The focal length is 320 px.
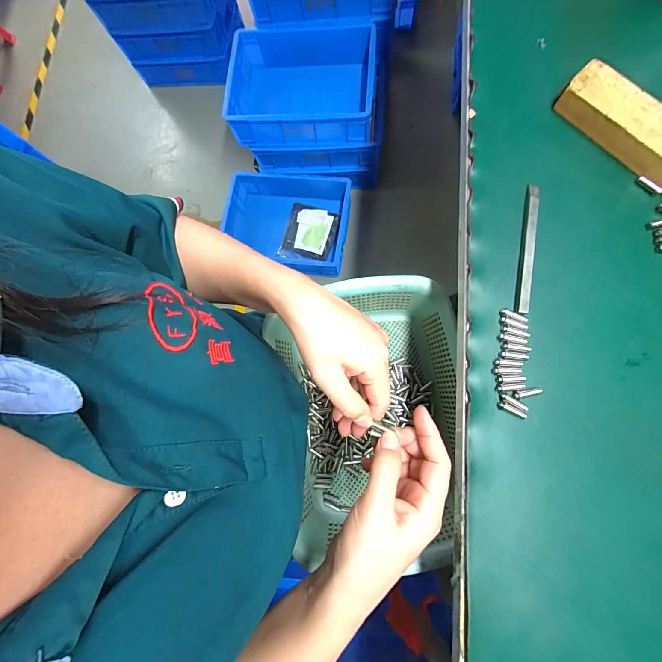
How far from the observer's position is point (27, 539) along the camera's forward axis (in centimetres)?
12.7

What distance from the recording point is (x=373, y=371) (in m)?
0.23

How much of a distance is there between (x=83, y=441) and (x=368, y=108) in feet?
3.06

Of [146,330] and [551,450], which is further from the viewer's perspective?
[551,450]

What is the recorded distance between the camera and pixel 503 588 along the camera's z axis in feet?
0.78

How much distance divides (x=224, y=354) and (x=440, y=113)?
4.177 feet

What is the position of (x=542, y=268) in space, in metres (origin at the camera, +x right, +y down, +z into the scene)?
(0.185, -0.054, 0.279)

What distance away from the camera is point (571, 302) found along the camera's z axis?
10.73 inches

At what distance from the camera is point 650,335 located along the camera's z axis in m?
0.26

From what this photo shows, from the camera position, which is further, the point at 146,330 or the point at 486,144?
the point at 486,144

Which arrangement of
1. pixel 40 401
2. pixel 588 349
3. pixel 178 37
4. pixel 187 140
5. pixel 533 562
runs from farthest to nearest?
pixel 187 140 → pixel 178 37 → pixel 588 349 → pixel 533 562 → pixel 40 401

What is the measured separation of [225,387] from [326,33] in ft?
3.66

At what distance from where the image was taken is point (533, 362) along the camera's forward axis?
0.857 ft

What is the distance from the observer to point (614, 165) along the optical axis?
289 mm

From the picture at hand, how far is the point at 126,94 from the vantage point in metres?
1.34

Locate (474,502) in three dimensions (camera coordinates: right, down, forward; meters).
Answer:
(0.111, 0.133, 0.247)

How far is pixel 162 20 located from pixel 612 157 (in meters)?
1.42

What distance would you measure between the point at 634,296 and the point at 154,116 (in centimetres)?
163.0

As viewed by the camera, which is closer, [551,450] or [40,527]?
[40,527]

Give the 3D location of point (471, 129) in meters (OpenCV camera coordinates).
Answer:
(0.135, -0.193, 0.305)

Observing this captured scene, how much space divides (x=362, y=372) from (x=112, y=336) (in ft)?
0.52

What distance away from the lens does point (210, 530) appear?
0.577ft

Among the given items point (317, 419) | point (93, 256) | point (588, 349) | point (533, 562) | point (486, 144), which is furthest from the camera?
point (317, 419)
